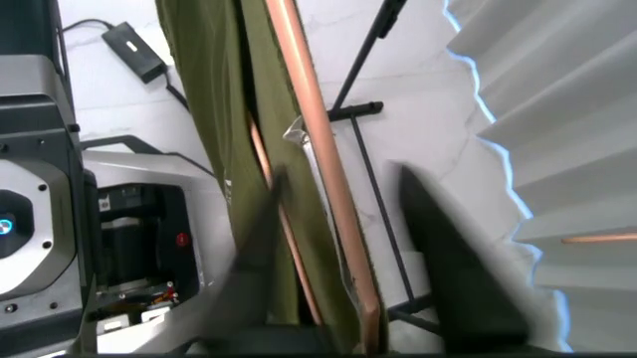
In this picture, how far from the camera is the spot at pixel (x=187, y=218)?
0.779 metres.
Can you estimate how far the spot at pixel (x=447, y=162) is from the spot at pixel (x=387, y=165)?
0.248 metres.
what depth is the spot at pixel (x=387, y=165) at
1.195 metres.
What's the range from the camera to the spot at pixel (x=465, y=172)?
1.246 metres.
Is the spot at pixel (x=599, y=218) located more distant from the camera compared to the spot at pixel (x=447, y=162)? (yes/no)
No.
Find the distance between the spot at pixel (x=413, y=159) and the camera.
1.221 metres.
